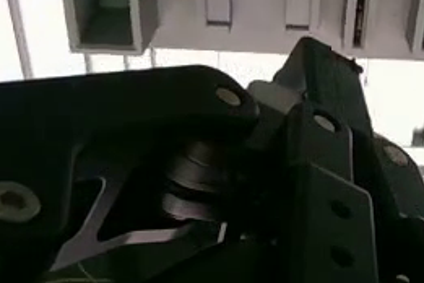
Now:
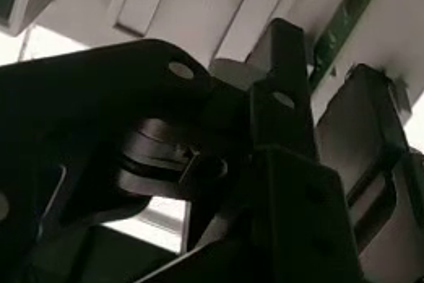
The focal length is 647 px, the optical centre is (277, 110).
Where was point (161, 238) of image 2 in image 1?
hidden
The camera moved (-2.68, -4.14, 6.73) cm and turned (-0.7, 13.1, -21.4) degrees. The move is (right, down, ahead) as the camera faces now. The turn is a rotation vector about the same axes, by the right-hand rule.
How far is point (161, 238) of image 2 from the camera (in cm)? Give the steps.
Match in image 1: hidden, so can't triangulate
Depth by eye ~ 34.5 cm
